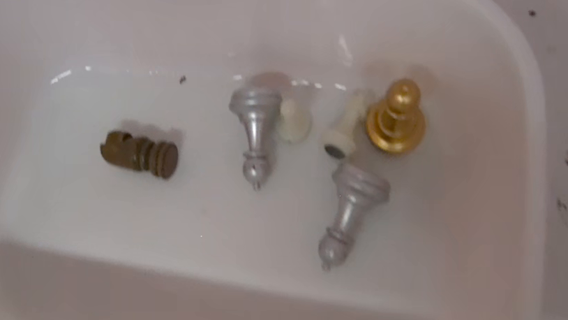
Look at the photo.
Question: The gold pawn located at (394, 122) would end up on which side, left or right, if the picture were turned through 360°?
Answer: right

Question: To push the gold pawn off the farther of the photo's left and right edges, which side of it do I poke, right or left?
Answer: right

